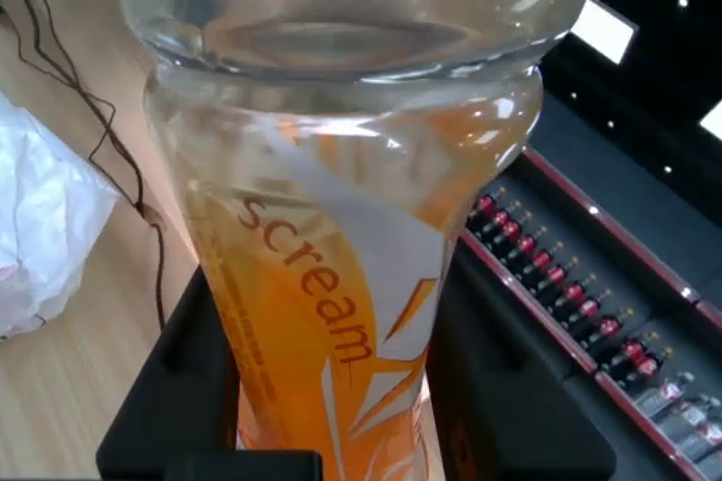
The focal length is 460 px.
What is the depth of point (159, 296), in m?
0.42
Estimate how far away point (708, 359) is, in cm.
164.7
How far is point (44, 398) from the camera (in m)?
0.26
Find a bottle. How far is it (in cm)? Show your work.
Location: (663, 394)
Edges: (639, 411), (690, 374)
Apparent size = sqrt((690 - 639)^2 + (411 - 374)^2) = 63 px
True size ≈ 23.0 cm
Distance = focal length * true size / apparent size = 460 * 23.0 / 63 = 167.9 cm
